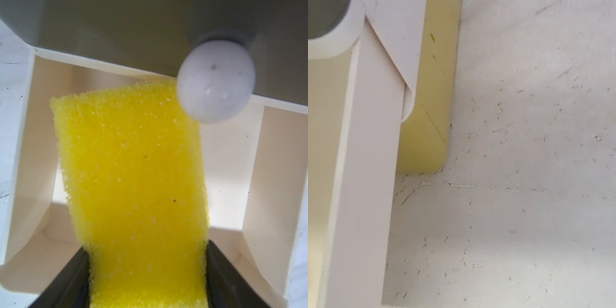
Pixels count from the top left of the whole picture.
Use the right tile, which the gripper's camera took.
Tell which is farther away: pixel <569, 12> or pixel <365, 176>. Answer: pixel <569, 12>
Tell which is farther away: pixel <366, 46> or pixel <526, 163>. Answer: pixel <526, 163>
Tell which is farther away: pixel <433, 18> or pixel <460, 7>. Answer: pixel <460, 7>
